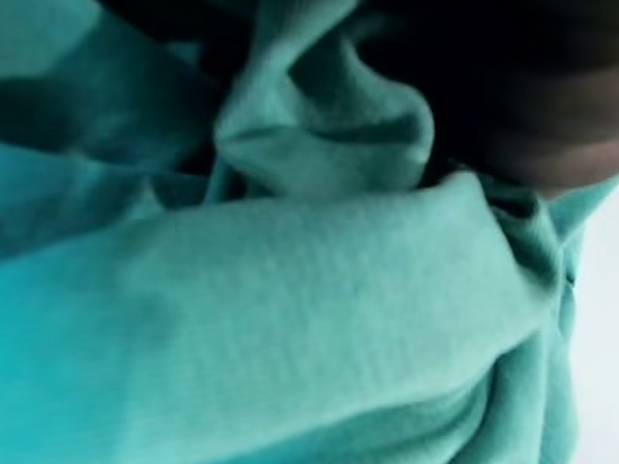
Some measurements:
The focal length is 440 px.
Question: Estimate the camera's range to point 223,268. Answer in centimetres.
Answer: roughly 6.3 cm

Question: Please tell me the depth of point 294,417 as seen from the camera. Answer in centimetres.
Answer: roughly 6.2 cm

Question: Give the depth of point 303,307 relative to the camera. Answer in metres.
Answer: roughly 0.063 m

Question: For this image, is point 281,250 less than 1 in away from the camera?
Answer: no

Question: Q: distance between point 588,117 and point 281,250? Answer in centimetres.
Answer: roughly 5.5 cm

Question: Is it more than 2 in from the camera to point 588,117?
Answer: yes

